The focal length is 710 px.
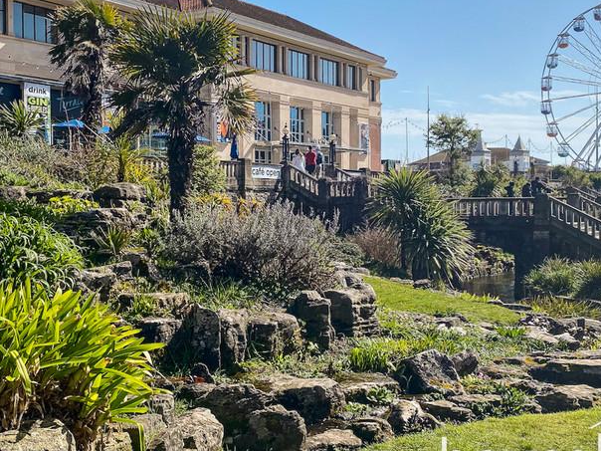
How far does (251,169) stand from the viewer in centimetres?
2630

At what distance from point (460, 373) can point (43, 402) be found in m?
6.88

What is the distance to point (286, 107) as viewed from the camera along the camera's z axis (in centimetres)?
4572

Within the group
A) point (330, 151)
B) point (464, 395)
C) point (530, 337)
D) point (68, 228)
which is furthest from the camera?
point (330, 151)

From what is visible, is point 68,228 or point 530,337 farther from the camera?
point 530,337

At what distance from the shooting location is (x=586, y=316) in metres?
17.1

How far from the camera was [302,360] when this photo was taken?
386 inches

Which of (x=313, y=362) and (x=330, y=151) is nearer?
(x=313, y=362)

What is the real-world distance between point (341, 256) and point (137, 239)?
29.1 feet

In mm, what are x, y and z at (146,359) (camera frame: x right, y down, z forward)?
(-1190, 1037, 5462)

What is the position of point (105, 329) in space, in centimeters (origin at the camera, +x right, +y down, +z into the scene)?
(-132, 70, 479)

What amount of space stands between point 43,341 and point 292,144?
39.1 meters

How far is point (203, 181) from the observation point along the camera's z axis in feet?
68.3

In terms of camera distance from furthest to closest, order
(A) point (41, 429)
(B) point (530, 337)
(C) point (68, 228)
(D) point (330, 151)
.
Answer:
1. (D) point (330, 151)
2. (B) point (530, 337)
3. (C) point (68, 228)
4. (A) point (41, 429)

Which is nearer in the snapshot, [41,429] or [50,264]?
[41,429]

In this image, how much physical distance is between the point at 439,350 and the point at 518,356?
6.22ft

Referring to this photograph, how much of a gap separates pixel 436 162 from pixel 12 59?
4845 cm

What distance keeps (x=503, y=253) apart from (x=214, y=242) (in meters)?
21.7

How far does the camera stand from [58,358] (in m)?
4.39

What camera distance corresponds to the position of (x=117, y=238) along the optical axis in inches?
419

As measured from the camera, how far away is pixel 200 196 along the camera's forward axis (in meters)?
17.1

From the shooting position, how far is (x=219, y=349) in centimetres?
867

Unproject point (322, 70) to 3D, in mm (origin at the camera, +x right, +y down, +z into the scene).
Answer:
(1548, -10871, 49645)
